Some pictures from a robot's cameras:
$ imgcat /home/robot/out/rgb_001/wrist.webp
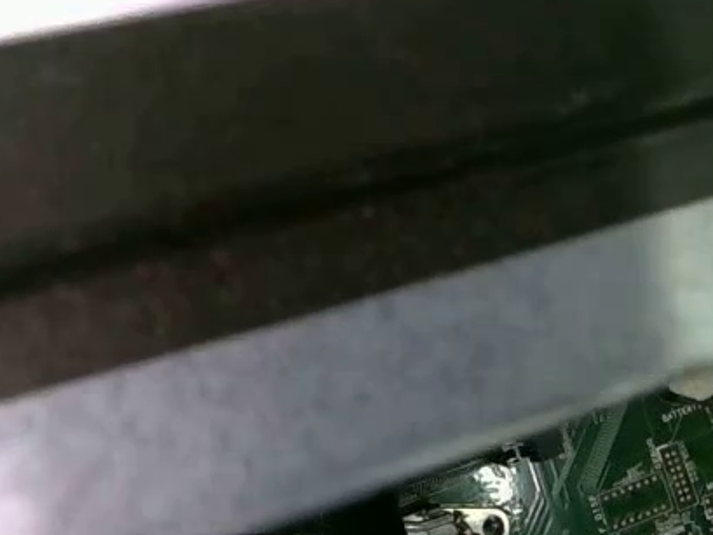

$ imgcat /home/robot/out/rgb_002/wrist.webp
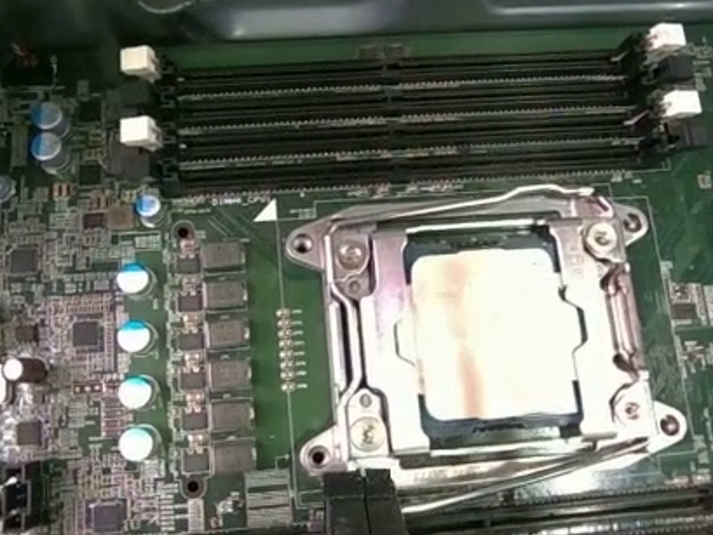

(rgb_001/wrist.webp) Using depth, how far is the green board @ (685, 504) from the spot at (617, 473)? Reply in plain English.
0.021 m or so.
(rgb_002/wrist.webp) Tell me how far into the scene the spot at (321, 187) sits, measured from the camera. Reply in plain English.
Around 0.193 m.
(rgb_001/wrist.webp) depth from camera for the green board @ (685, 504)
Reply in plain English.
About 0.192 m.
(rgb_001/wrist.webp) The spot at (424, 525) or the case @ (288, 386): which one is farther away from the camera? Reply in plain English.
My answer is the spot at (424, 525).
